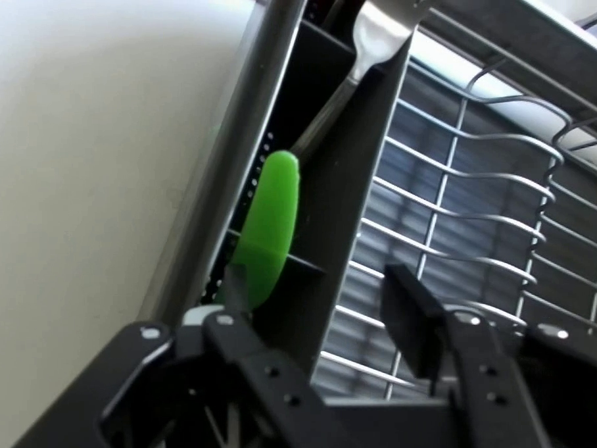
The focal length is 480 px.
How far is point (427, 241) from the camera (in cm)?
34.1
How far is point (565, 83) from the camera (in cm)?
33.9
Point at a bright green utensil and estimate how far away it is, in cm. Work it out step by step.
Position in the image: (271, 210)
Opposite edges: (244, 221), (292, 237)
Size in pixels = √((292 − 244)² + (237 − 221)²) = 51 px
Real size ≈ 1.9 cm
Distance from the camera = focal length × real size / size in pixels = 480 × 1.9 / 51 = 17.9 cm
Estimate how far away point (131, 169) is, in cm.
32.4
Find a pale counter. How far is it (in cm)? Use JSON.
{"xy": [35, 165], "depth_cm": 30.7}
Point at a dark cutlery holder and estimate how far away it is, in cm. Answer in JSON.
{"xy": [331, 263], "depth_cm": 19.7}
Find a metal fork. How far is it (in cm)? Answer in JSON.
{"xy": [379, 39], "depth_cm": 21.1}
